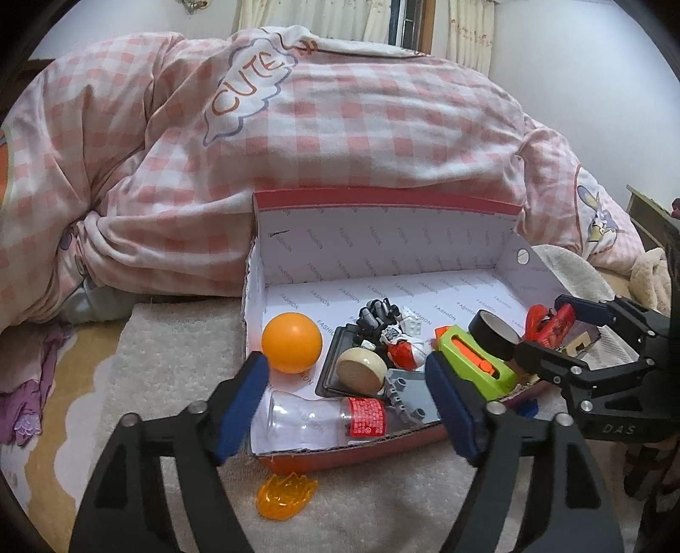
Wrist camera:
Q1. Is pixel column 563, row 283 nearer than 10 centimetres to the camera or not? (Y/N)
A1. N

Q2. From the camera, how far is pixel column 123, row 318? Round it. Write numbers in words.
A2. Twenty centimetres

Q3. Relative to pixel column 237, row 415, how far back does pixel column 439, row 262 sit? Round it. Write numbers in words.
A3. Nineteen centimetres

Q4. Guess how far pixel column 427, row 284 is from the lens. Round it. Write numbers in words.
A4. Twenty-five centimetres

Q5. Distance between pixel column 436, row 285 and pixel column 563, row 283 please
Round it. Write numbers in words.
A5. Twenty-two centimetres

Q6. depth of pixel column 436, row 285
Round it. Write numbers in words.
A6. Twenty-five centimetres

Q7. what depth is pixel column 479, row 190 at
Round it. Write numbers in words.
A7. Twenty-two centimetres

